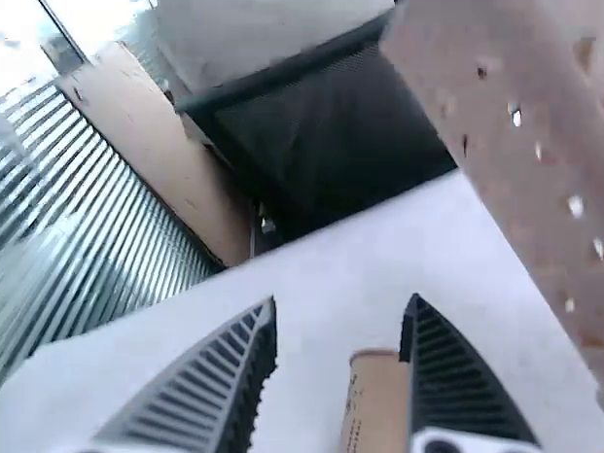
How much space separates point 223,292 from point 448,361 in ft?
1.630

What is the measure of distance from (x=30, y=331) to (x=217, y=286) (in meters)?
0.358

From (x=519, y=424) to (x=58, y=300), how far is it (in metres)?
0.836

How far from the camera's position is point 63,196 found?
86.6 cm

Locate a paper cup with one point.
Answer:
(370, 406)

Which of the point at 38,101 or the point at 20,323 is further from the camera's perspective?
the point at 38,101

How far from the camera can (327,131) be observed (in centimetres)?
72.9

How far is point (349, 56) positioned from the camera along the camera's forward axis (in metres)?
0.634

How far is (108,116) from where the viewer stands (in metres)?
1.075

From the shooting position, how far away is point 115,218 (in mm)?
979

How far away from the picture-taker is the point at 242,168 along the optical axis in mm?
782

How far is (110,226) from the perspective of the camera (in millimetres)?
951

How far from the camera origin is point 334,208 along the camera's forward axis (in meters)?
0.857

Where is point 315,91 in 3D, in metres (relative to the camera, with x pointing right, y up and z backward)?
(0.021, 0.205, -0.669)

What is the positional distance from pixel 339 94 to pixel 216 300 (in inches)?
14.22

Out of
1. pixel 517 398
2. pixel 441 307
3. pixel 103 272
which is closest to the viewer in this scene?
pixel 517 398

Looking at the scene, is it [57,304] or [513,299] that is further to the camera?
[57,304]

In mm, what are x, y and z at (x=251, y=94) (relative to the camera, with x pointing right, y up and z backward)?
(-76, 199, -664)
